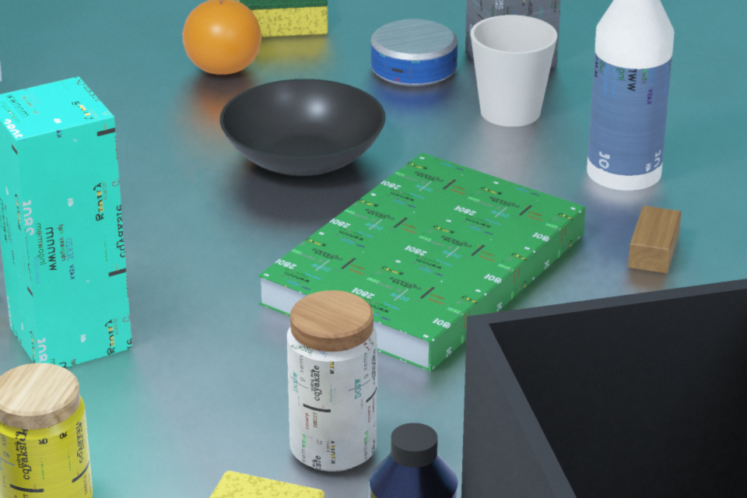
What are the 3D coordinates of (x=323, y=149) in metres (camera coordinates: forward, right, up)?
(1.837, -0.046, 0.091)

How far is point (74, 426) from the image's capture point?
1.36 meters

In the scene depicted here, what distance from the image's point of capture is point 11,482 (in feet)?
4.51

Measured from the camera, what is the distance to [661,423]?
129.4cm

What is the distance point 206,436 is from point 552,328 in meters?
0.35

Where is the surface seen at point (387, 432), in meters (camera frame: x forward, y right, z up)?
(1.487, 0.010, -0.136)

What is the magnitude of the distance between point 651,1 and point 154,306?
0.49 metres

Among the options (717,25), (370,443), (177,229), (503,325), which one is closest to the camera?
(503,325)

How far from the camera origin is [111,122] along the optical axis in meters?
1.47

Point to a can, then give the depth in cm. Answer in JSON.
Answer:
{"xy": [414, 52], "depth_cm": 193.4}

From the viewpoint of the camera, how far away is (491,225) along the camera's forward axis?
168.0cm

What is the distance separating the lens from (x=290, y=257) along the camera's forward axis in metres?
1.64

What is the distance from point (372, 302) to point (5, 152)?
0.31 metres

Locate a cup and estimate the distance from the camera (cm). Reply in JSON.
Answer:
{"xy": [512, 67], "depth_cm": 183.8}

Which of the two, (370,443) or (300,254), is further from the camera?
(300,254)

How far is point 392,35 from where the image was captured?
1966 millimetres

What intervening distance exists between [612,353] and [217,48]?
781 millimetres

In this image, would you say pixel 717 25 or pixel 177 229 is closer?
pixel 177 229

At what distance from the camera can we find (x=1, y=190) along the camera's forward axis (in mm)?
1512
